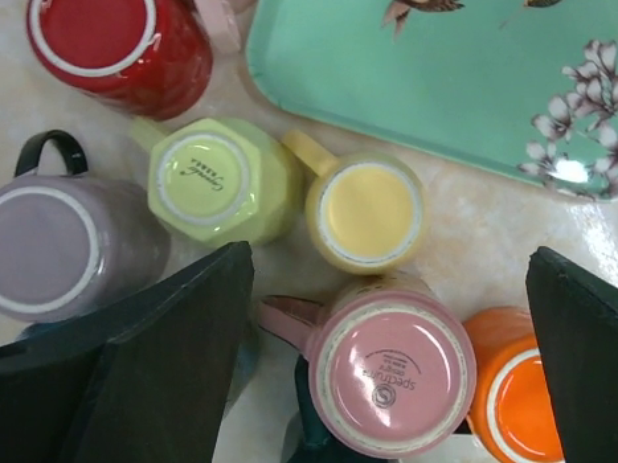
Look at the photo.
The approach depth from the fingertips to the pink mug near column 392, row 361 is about 0.02 m.
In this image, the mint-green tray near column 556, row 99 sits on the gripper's right.
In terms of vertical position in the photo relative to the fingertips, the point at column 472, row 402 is further down.
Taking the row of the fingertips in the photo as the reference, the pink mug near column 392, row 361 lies below it.
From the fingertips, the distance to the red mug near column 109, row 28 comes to 0.24 m.
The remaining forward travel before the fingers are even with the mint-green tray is 0.22 m.
